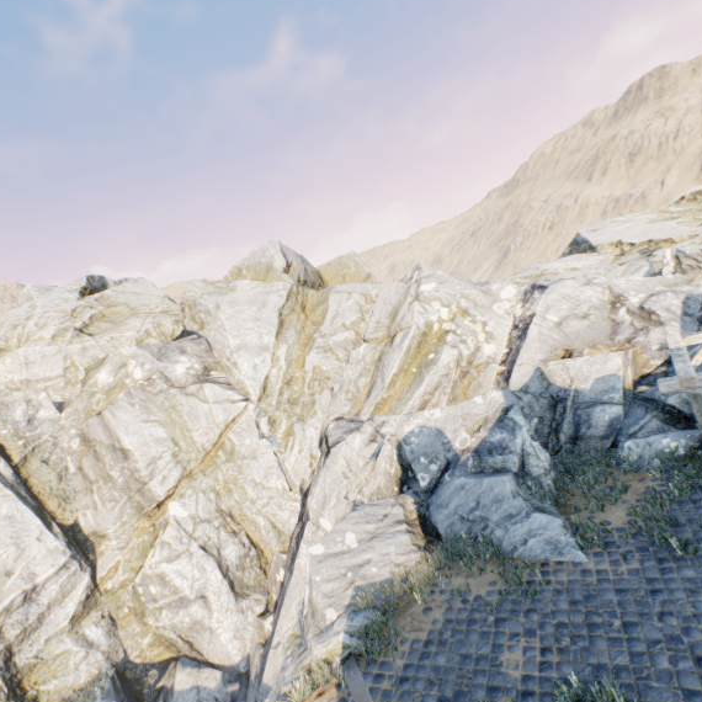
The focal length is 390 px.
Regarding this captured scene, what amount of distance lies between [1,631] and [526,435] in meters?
20.7

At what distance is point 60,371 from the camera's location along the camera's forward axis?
801 inches

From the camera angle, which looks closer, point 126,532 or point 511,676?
point 511,676

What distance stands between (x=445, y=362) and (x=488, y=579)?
7877mm

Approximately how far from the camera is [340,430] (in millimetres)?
16209

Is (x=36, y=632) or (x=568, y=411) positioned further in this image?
(x=36, y=632)

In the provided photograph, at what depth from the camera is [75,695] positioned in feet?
49.3

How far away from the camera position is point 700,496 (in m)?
8.54

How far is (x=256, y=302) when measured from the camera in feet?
70.2

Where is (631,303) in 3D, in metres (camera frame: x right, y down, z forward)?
(9.96, -1.71, 14.17)

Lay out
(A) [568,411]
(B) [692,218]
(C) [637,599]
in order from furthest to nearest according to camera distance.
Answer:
1. (B) [692,218]
2. (A) [568,411]
3. (C) [637,599]

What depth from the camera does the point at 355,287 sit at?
72.7 ft

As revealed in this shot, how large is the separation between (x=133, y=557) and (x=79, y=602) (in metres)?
2.47

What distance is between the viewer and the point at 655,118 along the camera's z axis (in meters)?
78.4

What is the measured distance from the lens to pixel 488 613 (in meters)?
7.63

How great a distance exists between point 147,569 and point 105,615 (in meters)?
2.89

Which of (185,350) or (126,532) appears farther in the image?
(185,350)

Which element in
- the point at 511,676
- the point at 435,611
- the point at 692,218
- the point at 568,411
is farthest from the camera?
the point at 692,218

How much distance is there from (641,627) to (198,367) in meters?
18.5

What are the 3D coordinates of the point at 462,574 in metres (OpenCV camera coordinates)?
(2.43, 4.88, 8.87)

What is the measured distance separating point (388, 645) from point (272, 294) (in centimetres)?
1731

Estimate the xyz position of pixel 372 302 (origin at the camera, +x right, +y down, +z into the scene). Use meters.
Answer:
(1.18, -2.73, 21.88)

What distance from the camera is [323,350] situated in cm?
2014
